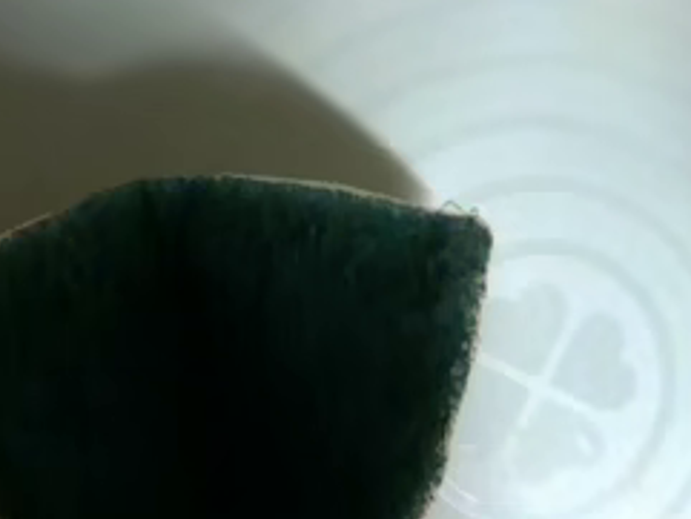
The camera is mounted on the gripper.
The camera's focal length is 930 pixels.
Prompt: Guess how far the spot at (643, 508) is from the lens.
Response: Roughly 0.114 m.

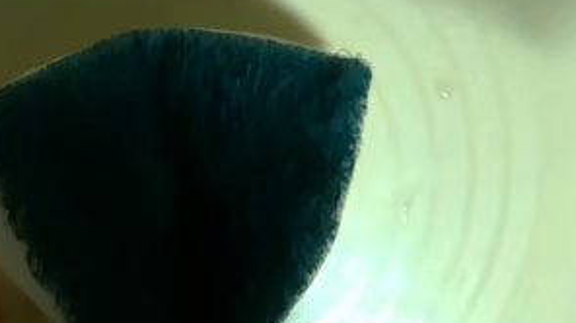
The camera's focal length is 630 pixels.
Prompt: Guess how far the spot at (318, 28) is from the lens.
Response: Roughly 0.106 m.

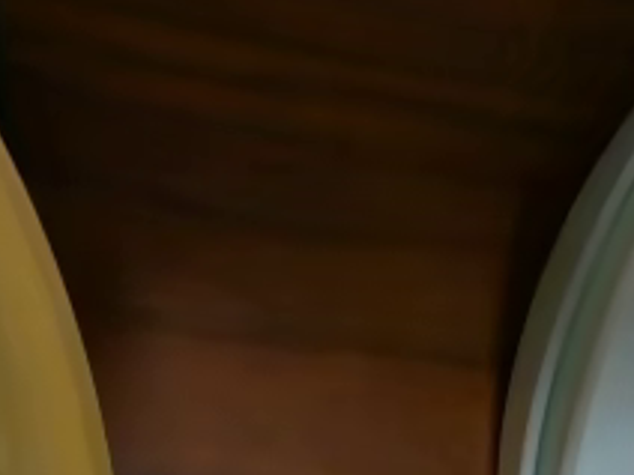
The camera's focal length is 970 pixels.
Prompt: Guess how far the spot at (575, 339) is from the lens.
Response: Roughly 0.158 m.

